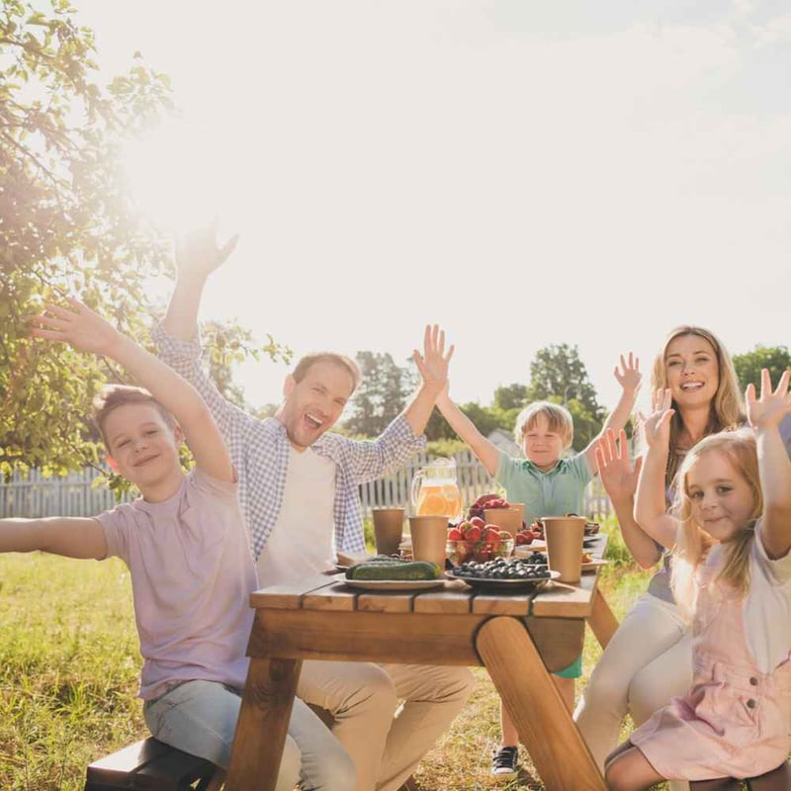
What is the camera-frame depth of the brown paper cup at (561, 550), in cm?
222.5
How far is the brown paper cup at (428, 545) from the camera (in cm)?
236.7
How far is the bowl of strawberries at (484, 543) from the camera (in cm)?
255.9
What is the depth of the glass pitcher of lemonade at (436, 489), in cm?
311.7
